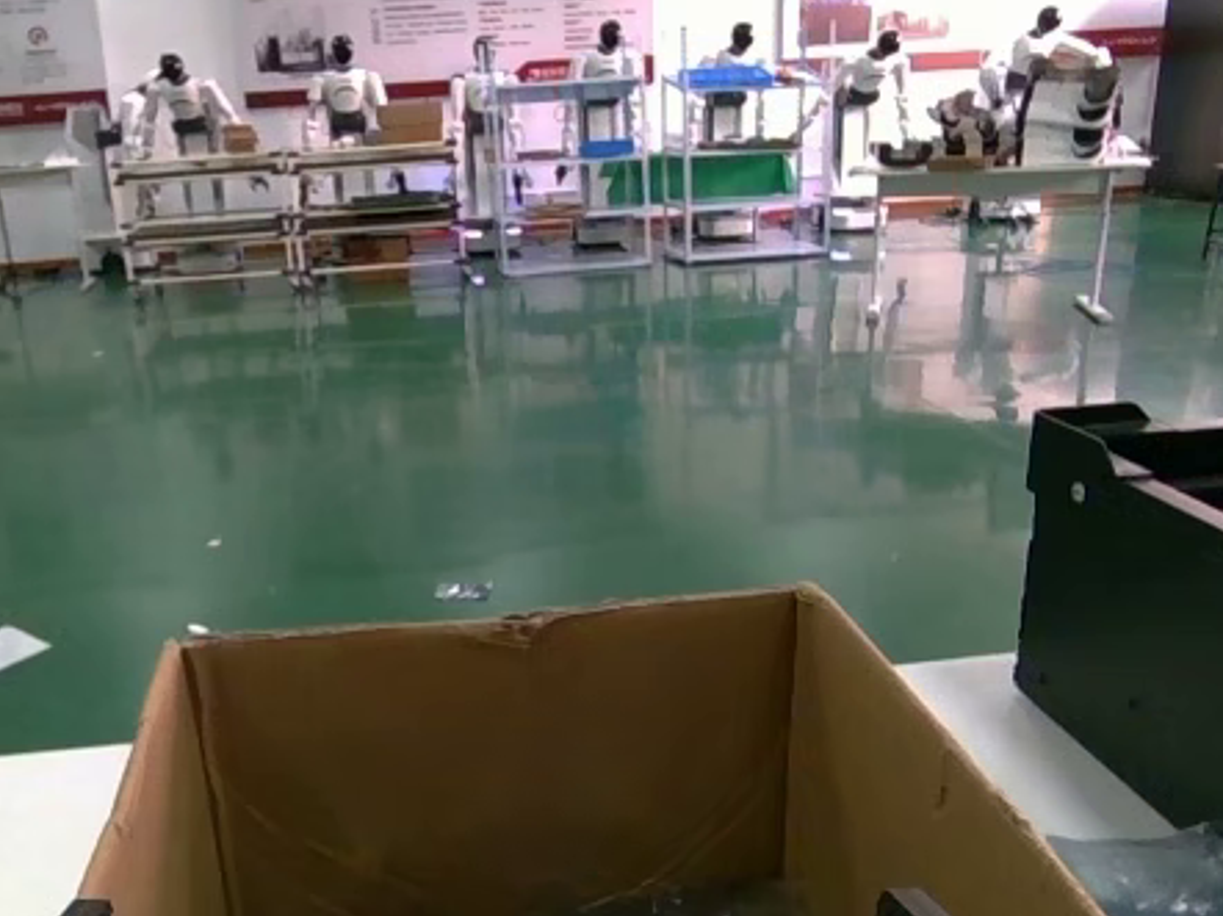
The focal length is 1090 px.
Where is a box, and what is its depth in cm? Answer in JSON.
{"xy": [333, 784], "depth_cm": 42.2}
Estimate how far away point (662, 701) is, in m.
0.42
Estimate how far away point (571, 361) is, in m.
4.60
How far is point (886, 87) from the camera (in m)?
6.09
